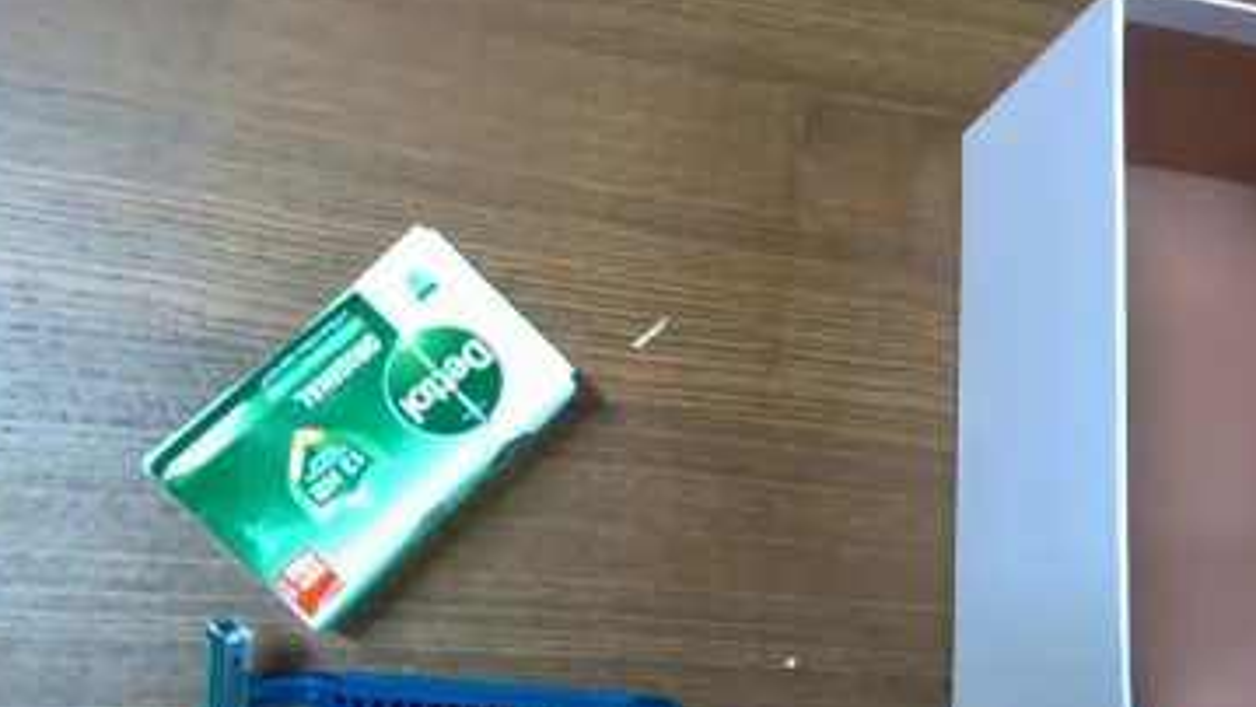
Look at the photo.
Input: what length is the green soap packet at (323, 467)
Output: Approximately 0.084 m
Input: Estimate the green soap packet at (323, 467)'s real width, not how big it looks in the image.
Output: Approximately 0.054 m
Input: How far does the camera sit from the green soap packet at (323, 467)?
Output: Approximately 0.264 m
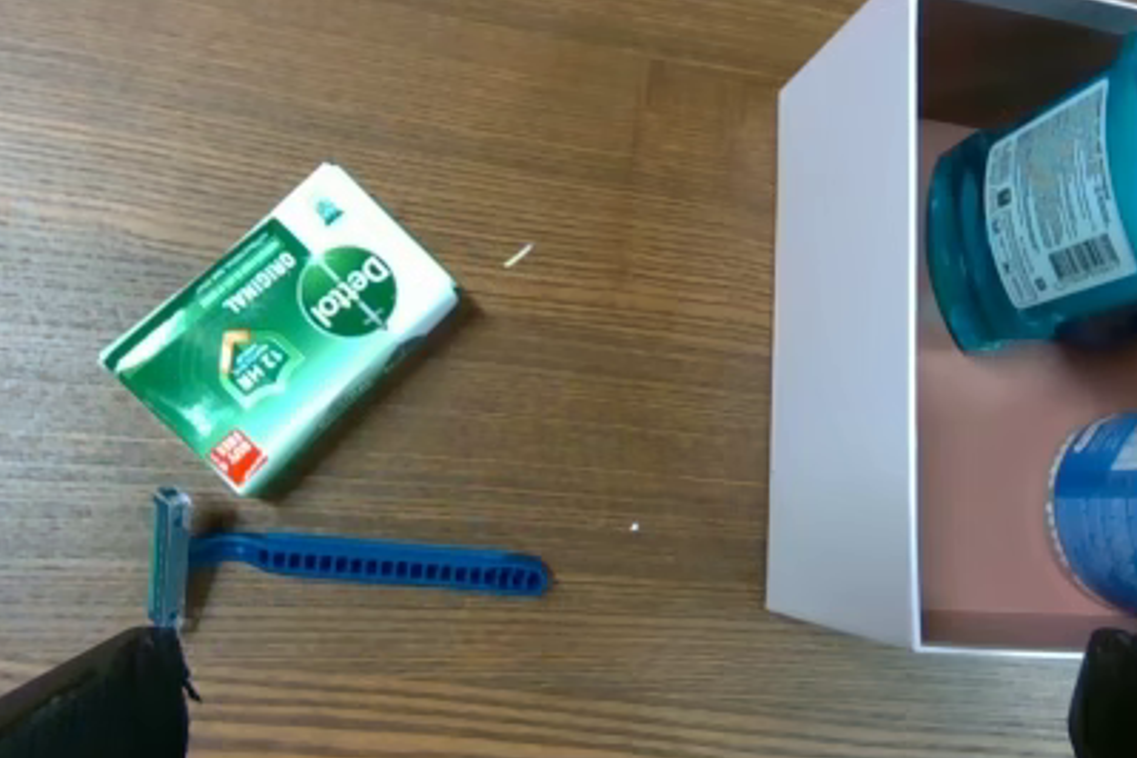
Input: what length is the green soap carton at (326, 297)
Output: Approximately 0.084 m
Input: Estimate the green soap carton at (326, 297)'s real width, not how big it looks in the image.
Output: Approximately 0.054 m
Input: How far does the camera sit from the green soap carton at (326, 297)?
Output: Approximately 0.267 m
